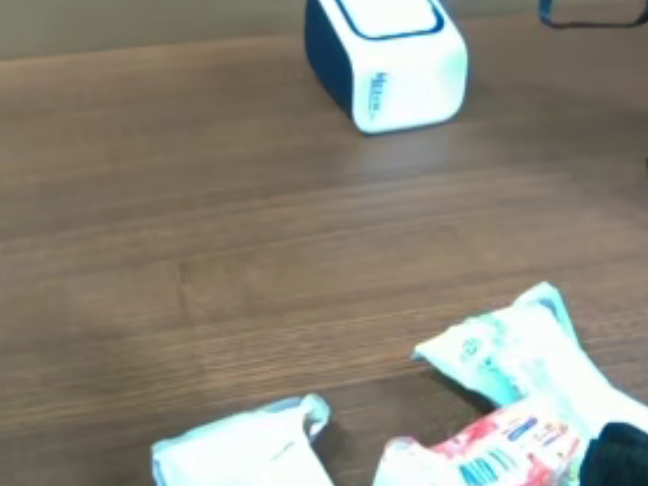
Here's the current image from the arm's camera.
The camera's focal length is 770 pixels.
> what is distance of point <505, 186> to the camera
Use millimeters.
about 523 mm
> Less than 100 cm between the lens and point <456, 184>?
yes
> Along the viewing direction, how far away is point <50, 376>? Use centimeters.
about 36 cm
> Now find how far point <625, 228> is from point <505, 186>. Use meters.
about 0.07 m
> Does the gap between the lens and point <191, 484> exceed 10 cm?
yes
